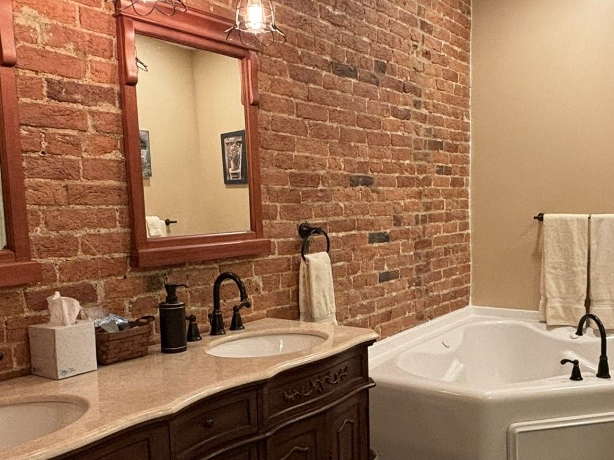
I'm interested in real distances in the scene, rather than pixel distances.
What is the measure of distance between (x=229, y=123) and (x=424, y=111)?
1.51 metres

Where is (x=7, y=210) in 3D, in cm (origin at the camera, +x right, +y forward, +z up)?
(-77, 171, 5)

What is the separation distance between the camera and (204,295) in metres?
2.25

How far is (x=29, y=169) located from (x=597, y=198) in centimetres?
300

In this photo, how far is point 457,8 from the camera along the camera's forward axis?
3.78 m

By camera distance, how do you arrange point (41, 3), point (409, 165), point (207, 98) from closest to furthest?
point (41, 3)
point (207, 98)
point (409, 165)

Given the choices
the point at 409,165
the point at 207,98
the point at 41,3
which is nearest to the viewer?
the point at 41,3

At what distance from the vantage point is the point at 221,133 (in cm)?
233

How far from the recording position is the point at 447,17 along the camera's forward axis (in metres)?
3.69

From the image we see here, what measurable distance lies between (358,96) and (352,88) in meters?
0.06

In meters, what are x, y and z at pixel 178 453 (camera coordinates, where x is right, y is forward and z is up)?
(-0.30, 1.46, -0.52)

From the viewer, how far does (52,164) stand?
5.97 feet

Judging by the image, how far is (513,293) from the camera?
3.82 m

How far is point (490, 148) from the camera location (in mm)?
3889

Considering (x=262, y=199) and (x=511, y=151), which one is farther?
(x=511, y=151)

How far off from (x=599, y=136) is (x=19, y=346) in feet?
10.3

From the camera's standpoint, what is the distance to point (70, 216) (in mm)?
1858

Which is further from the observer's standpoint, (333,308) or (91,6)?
(333,308)

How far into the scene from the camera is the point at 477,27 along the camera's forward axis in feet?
12.8

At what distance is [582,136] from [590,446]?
1.89m

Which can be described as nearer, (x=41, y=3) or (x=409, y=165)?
(x=41, y=3)

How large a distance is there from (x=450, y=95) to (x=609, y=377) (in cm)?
193

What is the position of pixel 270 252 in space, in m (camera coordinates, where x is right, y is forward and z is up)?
(-0.14, 2.51, -0.09)
